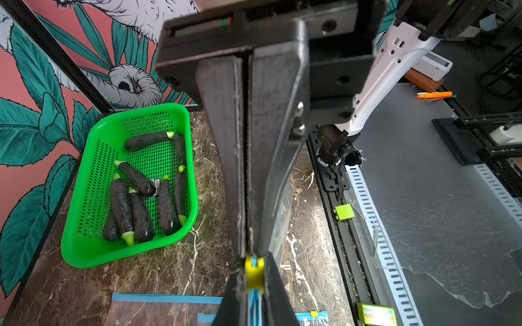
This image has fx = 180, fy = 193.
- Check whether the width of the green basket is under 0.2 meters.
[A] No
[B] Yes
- A
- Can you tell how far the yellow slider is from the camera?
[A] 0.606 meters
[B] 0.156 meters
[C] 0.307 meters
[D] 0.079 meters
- D
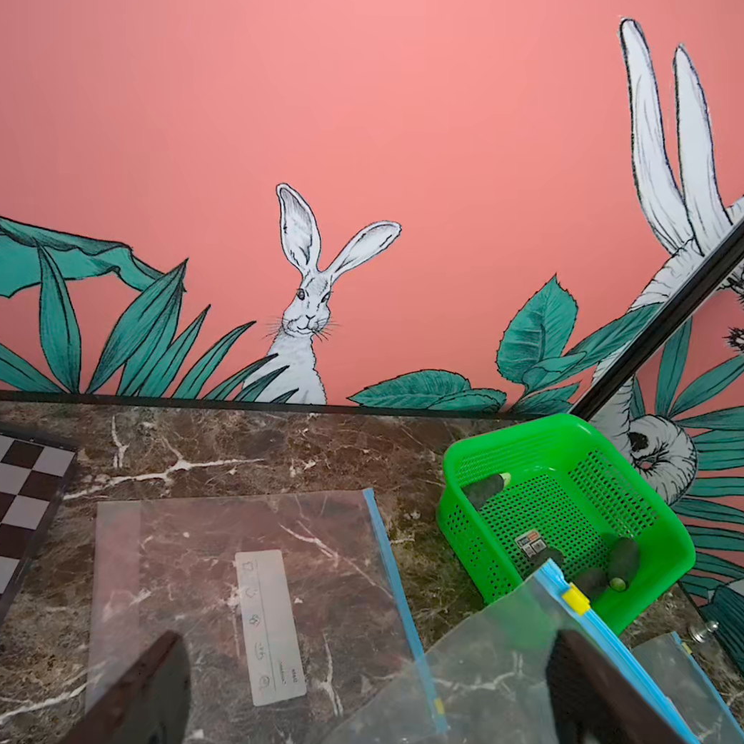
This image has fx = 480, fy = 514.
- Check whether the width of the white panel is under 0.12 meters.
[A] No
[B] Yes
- B
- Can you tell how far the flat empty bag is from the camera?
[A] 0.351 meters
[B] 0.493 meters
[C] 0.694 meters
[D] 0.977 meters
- B
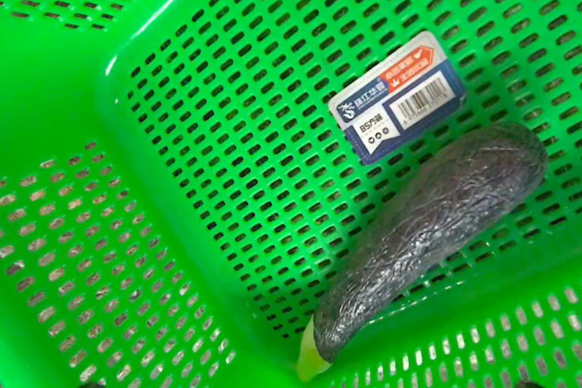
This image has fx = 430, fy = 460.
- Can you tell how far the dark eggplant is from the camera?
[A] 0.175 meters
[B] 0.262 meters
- A
